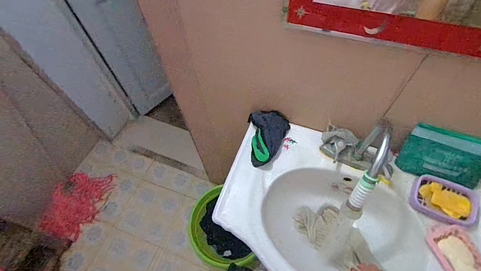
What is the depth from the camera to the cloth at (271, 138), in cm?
72.9
